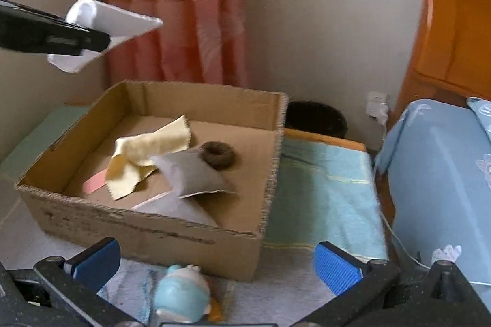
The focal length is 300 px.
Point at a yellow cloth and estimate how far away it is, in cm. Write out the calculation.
Pixel: (147, 146)
Edge pixels: (131, 135), (157, 168)
Size in pixels = √((157 − 131)² + (168 − 135)²) = 42 px
True size ≈ 5.3 cm
Depth = focal length × true size / size in pixels = 300 × 5.3 / 42 = 37.9 cm
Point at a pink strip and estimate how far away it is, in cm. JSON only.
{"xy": [94, 183], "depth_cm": 35.2}
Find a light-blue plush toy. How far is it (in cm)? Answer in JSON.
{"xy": [181, 296], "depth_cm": 22.4}
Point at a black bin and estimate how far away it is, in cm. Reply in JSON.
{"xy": [314, 119], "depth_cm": 113.5}
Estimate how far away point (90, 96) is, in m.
0.704
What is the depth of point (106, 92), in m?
0.408
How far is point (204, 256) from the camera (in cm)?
25.4
